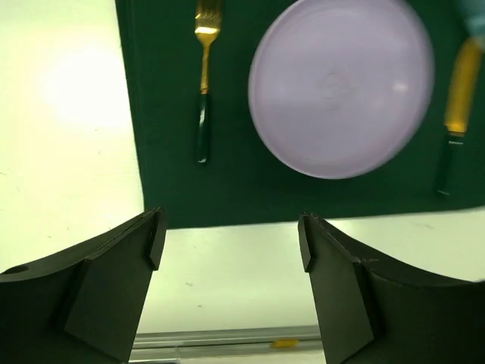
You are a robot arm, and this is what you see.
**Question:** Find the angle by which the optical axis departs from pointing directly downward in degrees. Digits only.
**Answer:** 19

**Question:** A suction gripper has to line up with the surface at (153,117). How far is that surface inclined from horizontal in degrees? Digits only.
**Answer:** 1

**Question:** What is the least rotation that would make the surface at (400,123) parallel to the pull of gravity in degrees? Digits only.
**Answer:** 55

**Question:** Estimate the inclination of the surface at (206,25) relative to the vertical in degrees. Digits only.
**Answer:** 89

